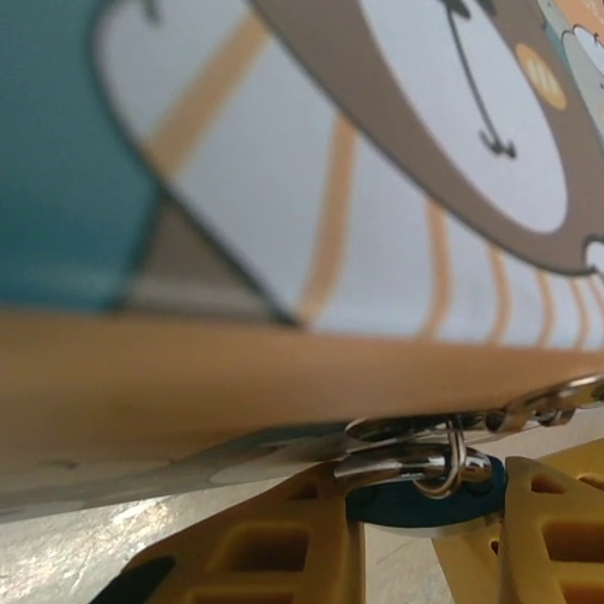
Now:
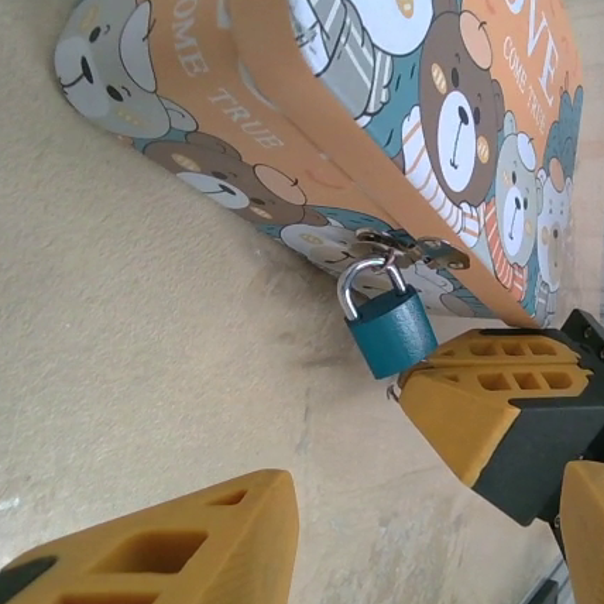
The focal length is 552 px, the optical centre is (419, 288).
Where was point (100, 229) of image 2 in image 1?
out of view
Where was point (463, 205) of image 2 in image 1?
moved
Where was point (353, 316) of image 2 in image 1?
moved
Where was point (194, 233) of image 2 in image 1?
out of view
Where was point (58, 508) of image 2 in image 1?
out of view
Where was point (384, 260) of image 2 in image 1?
moved
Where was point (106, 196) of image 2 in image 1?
out of view
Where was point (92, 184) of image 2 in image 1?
out of view
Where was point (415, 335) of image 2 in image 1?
moved
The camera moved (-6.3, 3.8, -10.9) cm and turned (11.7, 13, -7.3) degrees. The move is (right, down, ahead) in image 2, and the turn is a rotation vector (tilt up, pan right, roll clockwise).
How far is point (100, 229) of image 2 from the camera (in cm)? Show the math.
Same point in image 1: out of view, so can't triangulate
Estimated depth: about 13.7 cm
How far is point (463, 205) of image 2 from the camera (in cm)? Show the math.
Same point in image 1: it moved, so can't triangulate
Estimated depth: about 14.8 cm
